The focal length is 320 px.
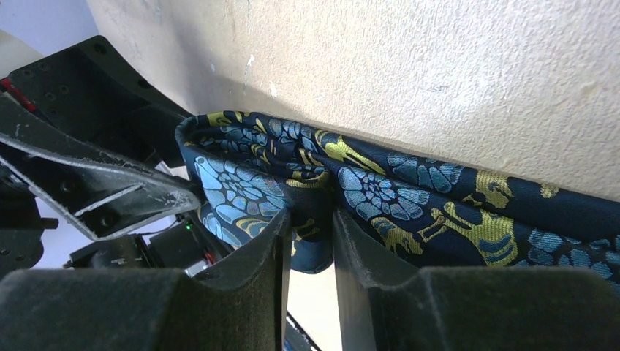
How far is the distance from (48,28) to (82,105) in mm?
389

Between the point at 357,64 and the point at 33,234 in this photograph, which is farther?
the point at 33,234

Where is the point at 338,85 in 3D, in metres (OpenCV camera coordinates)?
(0.008, -0.037, 0.122)

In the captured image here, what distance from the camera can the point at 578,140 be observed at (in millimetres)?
69

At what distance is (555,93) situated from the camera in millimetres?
69

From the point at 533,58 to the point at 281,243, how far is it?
8.3 centimetres

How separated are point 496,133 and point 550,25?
0.088ft

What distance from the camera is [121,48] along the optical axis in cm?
40.3

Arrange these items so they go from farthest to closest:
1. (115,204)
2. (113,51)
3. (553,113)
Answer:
(113,51) > (115,204) > (553,113)

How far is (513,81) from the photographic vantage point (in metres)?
0.075

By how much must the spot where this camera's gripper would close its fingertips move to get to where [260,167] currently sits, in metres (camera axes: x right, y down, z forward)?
(-0.026, -0.022, 0.010)

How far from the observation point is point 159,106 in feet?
0.679

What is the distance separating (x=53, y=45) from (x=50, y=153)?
1.451ft

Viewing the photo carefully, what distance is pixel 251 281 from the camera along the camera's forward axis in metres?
0.063

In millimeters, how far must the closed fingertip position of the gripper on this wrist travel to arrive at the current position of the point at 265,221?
23

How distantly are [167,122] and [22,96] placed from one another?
76 millimetres

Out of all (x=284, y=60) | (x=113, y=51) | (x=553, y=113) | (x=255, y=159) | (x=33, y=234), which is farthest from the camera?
(x=33, y=234)

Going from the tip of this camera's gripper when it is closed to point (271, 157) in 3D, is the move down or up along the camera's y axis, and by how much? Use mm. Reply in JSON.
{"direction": "up", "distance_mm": 27}

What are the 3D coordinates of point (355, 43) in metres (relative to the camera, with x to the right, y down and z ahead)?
(0.013, -0.046, 0.107)

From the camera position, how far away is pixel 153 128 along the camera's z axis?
219mm

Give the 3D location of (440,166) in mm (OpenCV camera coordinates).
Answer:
(38, -4, 97)

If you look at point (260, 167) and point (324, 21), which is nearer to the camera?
point (324, 21)

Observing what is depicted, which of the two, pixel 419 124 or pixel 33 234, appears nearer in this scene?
pixel 419 124

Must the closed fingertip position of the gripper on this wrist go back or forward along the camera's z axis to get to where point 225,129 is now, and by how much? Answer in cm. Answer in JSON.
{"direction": "forward", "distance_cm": 3.6}

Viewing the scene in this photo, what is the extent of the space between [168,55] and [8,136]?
0.144 meters

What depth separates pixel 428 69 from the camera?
0.091 m

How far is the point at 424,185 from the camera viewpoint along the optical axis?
10.3 centimetres
